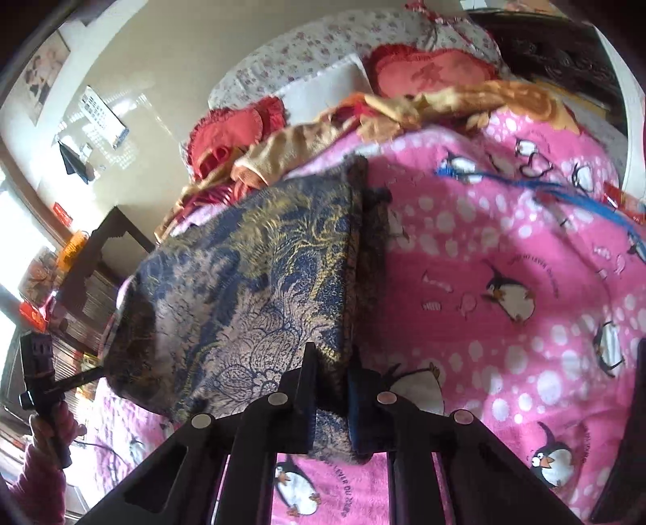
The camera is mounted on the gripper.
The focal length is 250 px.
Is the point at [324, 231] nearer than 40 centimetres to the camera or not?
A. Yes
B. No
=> A.
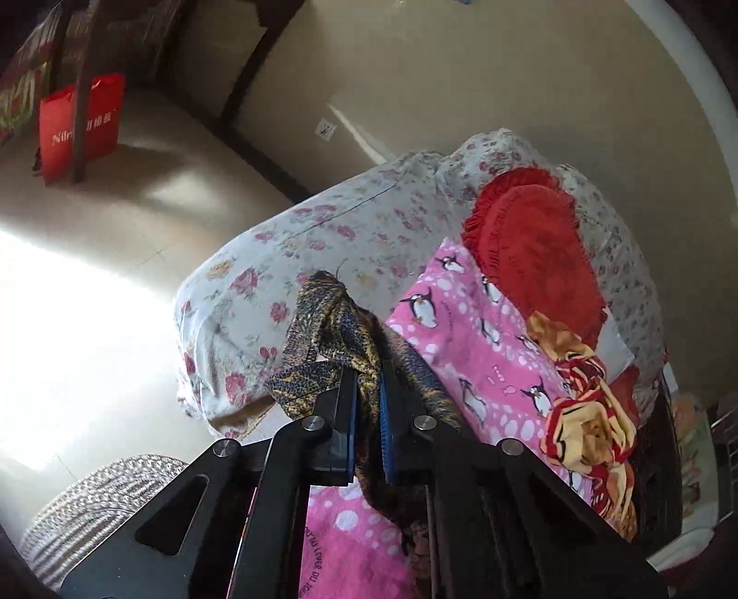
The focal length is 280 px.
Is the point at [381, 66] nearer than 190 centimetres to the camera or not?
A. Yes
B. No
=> A.
